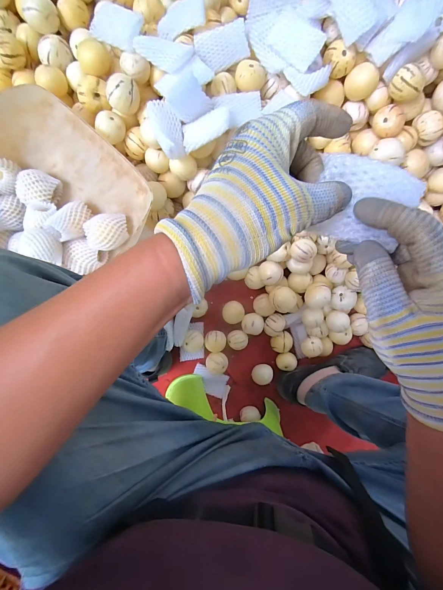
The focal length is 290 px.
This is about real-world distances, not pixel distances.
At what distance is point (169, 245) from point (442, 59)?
617 mm

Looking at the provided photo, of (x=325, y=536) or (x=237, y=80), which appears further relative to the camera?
(x=237, y=80)

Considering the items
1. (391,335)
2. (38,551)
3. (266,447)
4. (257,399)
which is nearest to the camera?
(391,335)

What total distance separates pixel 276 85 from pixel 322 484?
61.3 cm

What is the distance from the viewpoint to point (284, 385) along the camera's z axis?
27.00 inches

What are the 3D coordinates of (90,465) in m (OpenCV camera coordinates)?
(-0.113, 0.147, 0.248)

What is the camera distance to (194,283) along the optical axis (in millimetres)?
165

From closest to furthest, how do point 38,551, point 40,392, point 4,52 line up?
1. point 40,392
2. point 38,551
3. point 4,52

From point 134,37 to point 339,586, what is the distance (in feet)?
2.334

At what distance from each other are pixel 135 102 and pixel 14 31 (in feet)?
0.879

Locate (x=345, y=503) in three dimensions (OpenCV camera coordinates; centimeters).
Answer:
(13.4, 22.6, 31.0)

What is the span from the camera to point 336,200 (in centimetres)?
18.9

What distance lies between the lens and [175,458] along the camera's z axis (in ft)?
1.017

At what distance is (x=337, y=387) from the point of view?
572mm

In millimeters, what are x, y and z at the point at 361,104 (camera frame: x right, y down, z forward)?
(256, -348, 526)

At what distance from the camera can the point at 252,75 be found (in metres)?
0.484

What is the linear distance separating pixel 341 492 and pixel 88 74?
72.5 centimetres

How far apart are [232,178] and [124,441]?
0.827 feet

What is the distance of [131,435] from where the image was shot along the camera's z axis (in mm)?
280

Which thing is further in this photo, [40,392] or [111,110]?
[111,110]

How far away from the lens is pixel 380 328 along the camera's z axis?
0.645 feet

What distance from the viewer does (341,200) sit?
19.6 cm
